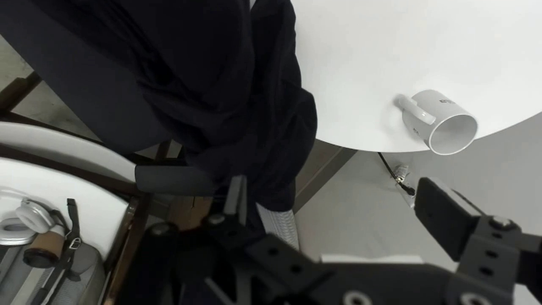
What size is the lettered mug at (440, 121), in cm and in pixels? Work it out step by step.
Physical size ≈ 12.0 cm
Edge pixels: (413, 95), (466, 146)
Apparent size = √((466 - 413)² + (146 - 95)²) = 74 px
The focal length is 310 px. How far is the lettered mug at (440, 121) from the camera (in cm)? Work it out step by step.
Depth = focal length · physical size / apparent size = 310 · 12.0 / 74 = 50.3 cm
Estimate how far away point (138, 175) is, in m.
0.775
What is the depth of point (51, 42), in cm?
72.2
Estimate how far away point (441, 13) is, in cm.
47.9
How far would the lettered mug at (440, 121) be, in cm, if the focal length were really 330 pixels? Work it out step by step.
Depth = focal length · physical size / apparent size = 330 · 12.0 / 74 = 53.5 cm
